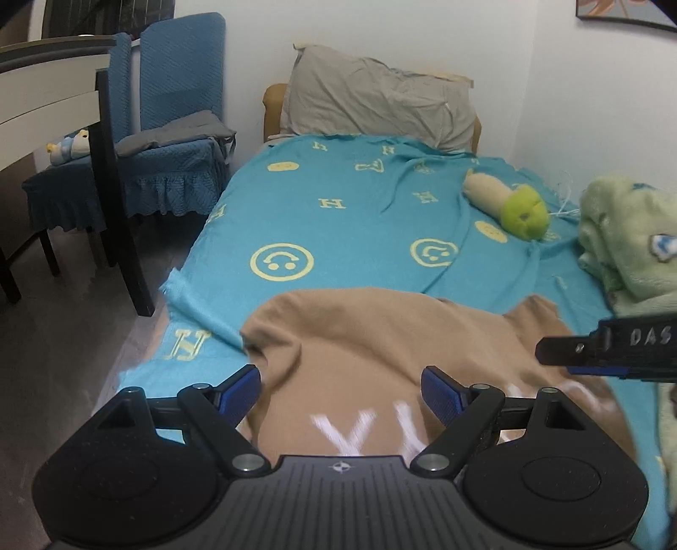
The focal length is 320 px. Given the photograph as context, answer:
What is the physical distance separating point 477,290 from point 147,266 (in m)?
1.123

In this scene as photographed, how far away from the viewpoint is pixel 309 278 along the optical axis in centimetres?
35.9

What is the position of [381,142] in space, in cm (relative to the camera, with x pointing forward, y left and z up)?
(90.6, -12.9, 47.1)

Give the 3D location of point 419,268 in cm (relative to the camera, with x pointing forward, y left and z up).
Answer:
(38.8, -9.9, 3.0)

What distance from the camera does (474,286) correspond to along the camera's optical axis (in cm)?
37.2

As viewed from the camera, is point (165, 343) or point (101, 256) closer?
point (165, 343)

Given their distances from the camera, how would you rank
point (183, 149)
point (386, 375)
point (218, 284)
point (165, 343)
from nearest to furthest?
point (386, 375), point (165, 343), point (218, 284), point (183, 149)

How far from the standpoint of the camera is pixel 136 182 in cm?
82.3

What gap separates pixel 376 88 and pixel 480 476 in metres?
1.137

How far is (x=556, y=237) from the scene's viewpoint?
0.561 meters

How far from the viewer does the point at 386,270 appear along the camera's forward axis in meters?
0.382

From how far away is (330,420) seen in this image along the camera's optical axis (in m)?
0.176

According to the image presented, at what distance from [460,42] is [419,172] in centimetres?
83.6

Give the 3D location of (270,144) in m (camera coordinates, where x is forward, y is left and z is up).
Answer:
(0.924, 0.227, 0.481)

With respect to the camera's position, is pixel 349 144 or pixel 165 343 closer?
pixel 165 343

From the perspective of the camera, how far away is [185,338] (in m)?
0.276

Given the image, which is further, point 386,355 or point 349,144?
point 349,144

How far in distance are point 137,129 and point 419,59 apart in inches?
49.42

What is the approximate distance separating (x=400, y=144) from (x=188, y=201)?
703mm

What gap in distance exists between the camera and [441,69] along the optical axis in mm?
1021

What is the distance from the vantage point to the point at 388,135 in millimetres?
968

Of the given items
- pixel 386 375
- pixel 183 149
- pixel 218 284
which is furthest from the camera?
pixel 183 149

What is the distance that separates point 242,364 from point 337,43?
1.258m
